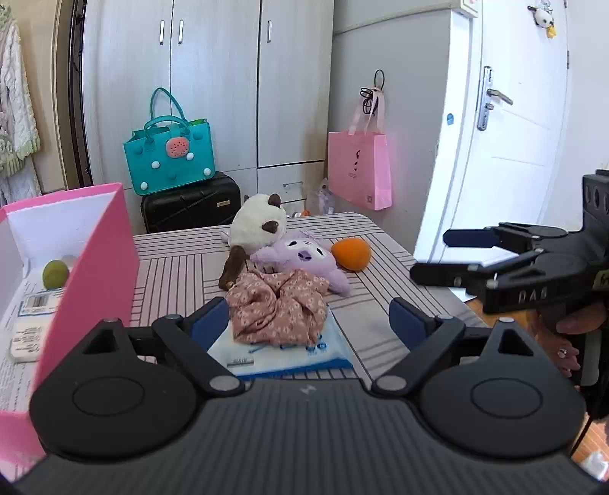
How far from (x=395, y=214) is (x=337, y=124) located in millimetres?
518

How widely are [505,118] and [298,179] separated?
94.4 cm

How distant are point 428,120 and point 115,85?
1066 millimetres

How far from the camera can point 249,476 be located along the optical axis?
0.104 feet

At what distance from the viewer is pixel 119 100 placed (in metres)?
0.78

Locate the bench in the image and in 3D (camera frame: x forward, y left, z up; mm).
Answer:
[175, 266], at (328, 164, -40)

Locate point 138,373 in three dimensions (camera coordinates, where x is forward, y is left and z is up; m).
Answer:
(0.054, 0.040, -0.033)

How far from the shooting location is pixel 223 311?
0.13 meters

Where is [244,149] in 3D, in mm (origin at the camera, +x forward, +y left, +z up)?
(1127, 259, 355)

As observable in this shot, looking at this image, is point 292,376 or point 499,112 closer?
point 292,376

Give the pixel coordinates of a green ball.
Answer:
(55,274)

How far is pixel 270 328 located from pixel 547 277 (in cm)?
19.9

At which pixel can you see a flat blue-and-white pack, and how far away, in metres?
[282, 354], 0.215 metres

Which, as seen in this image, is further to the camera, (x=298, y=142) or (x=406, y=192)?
(x=298, y=142)

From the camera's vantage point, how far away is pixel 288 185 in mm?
1312

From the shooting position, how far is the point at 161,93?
85.2 cm

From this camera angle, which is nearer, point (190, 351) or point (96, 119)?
point (190, 351)

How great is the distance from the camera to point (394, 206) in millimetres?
955

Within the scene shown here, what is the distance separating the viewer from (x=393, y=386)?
2.25 inches

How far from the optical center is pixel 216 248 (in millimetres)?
372
